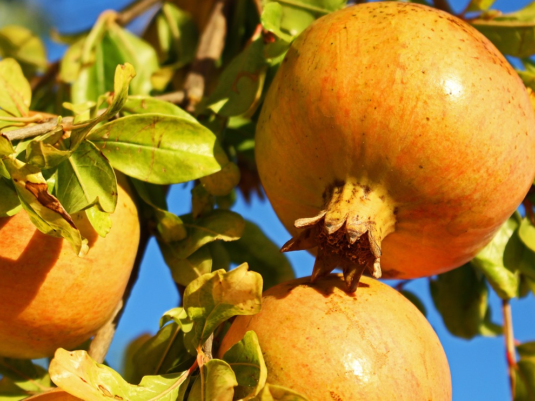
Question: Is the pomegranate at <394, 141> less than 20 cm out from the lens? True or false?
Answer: False

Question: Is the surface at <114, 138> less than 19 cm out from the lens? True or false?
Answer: False

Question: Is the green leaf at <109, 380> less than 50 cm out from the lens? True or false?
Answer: True

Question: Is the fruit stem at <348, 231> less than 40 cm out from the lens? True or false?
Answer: True

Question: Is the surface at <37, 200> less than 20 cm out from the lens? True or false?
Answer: False

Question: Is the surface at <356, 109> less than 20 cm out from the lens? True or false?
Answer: False

